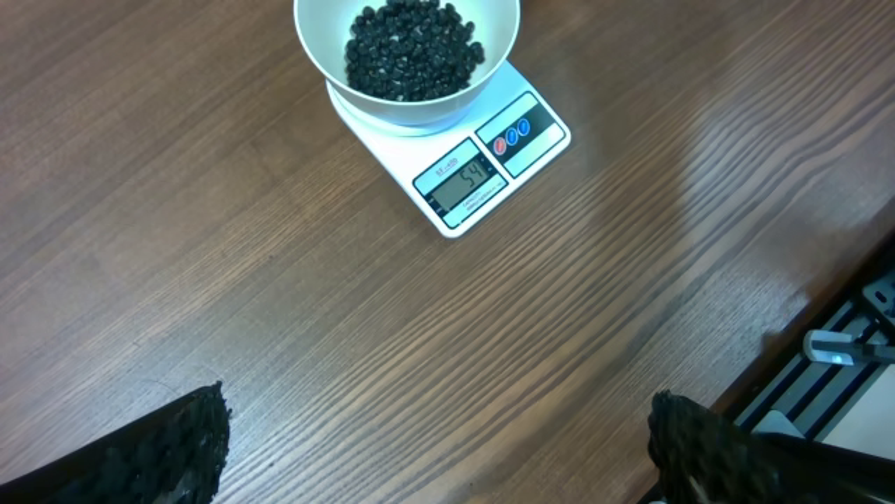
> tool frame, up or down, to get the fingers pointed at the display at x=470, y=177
down
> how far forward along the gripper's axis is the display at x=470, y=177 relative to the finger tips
31.3 centimetres
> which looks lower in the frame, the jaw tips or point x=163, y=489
point x=163, y=489
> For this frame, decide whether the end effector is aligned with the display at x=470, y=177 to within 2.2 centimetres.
no
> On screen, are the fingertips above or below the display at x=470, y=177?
below
